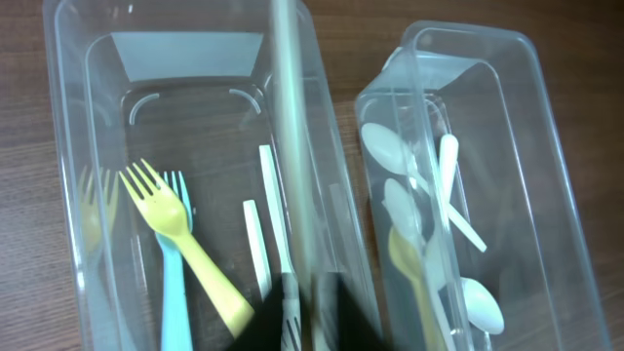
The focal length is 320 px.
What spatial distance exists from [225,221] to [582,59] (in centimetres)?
54.1

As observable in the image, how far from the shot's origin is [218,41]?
0.203 meters

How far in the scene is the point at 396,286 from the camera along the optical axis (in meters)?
0.283

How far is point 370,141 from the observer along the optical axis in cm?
29.8

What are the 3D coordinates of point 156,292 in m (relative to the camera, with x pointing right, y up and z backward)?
(-0.110, -0.082, -0.222)

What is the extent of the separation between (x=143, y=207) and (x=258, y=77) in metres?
0.133

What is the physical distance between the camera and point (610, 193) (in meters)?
0.423

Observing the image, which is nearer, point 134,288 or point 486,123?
point 134,288

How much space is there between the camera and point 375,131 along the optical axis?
29.7 cm

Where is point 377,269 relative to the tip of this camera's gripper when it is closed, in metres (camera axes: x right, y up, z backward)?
(0.060, -0.050, -0.190)

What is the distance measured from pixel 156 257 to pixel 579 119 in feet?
1.753

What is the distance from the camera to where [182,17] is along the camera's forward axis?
17.3cm

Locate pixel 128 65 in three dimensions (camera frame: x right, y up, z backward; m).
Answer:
(-0.121, 0.073, -0.207)

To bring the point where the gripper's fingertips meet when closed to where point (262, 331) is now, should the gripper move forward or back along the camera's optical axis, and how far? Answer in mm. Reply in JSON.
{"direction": "back", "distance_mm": 34}

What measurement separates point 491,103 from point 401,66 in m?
0.136

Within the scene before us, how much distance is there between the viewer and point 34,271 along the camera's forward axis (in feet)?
0.658

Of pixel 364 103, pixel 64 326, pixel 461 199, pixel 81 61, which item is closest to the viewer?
pixel 81 61

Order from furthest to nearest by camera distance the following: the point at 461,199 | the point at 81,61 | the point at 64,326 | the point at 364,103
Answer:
1. the point at 461,199
2. the point at 364,103
3. the point at 64,326
4. the point at 81,61

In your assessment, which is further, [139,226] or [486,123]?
[486,123]

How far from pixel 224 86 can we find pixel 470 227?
0.894 feet

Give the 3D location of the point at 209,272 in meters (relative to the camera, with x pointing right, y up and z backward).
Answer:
(-0.073, -0.067, -0.221)

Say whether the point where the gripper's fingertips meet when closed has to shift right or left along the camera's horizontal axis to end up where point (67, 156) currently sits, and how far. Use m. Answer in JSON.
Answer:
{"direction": "left", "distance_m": 0.109}

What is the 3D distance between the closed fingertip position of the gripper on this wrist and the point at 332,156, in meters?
0.105

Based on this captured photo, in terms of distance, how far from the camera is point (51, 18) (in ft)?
0.463

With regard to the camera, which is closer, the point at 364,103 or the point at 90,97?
the point at 90,97

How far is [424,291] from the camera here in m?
0.280
